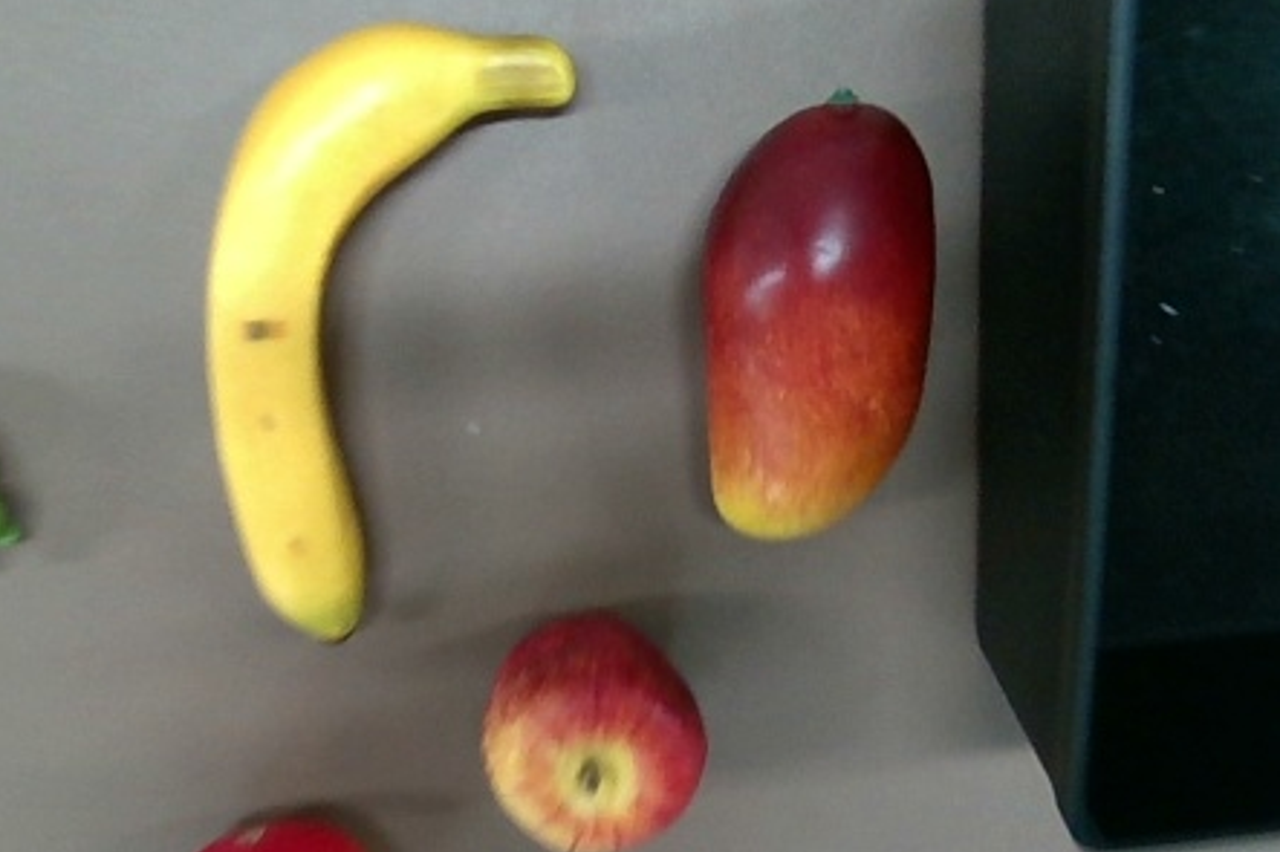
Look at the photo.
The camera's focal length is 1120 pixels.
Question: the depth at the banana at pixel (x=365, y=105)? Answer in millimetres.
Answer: Its depth is about 288 millimetres.

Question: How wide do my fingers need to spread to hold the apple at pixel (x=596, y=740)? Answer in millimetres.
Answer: About 73 millimetres across.

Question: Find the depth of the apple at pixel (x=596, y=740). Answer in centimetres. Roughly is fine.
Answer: I'd estimate 33 centimetres.

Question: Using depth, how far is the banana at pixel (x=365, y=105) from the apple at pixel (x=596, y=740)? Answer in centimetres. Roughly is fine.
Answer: 19 centimetres or so.

